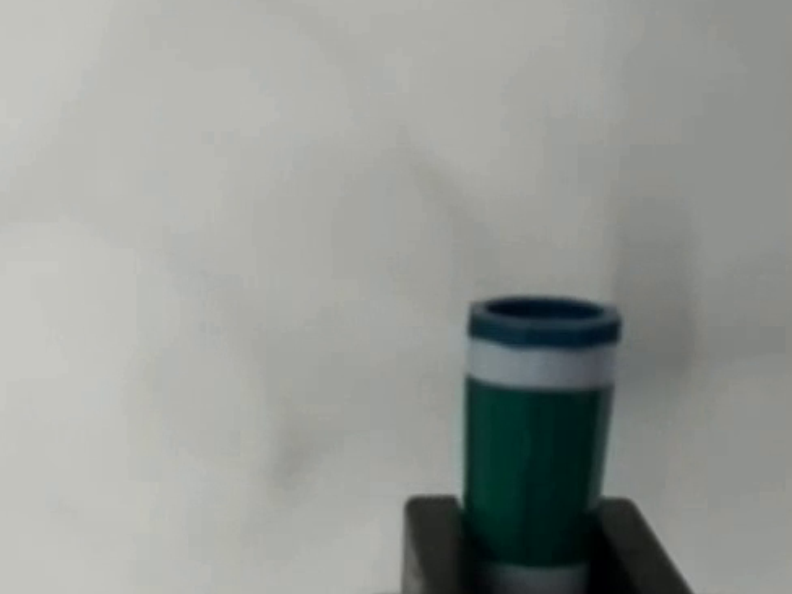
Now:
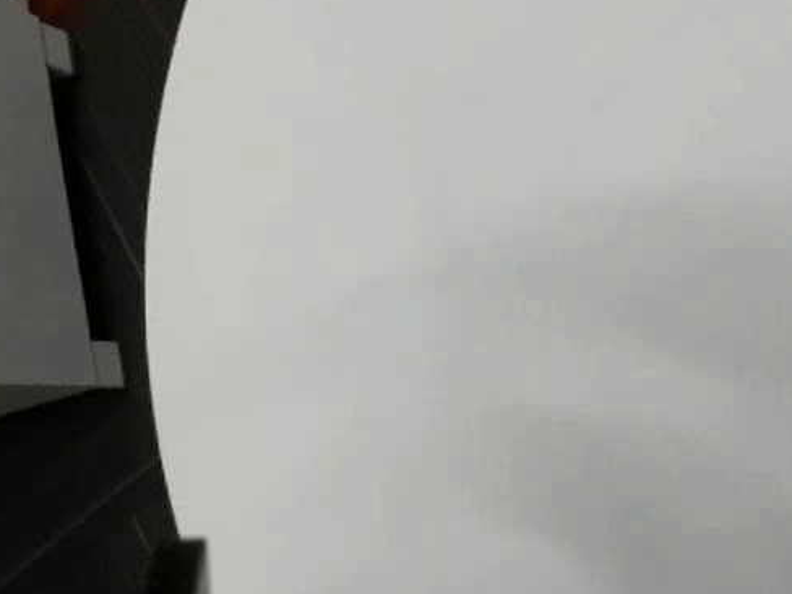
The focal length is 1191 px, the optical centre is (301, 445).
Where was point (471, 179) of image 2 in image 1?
[222, 278]
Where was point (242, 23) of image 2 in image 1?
out of view
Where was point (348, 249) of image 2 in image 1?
[96, 363]
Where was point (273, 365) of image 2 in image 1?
[45, 496]
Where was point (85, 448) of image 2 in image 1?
out of view
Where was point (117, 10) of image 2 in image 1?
out of view
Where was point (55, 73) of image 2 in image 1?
out of view
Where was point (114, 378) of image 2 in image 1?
out of view
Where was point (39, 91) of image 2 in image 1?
out of view
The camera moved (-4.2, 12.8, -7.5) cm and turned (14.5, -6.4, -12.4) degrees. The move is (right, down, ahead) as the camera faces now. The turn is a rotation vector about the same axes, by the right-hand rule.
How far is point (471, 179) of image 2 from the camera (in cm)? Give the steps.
In image 1: (222, 278)
Lens distortion: small
With the camera's turn undone = (222, 278) rotated by (-14.5, 6.4, 12.4) degrees = (360, 580)
Parallax in y = 580 − 179 = 401 px
Pixels from centre = 580 − 445 = 135 px
Depth = (focal length × move down − pixels from centre × move ahead) / parallax = (1191 × 12.8 − 135 × (-7.5)) / 401 = (15244.8 − (-1012.5)) / 401 = 16257.3 / 401 = 40.5 cm
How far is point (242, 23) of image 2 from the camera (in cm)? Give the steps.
In image 1: out of view, so can't triangulate
Depth by eye ≈ 45.2 cm
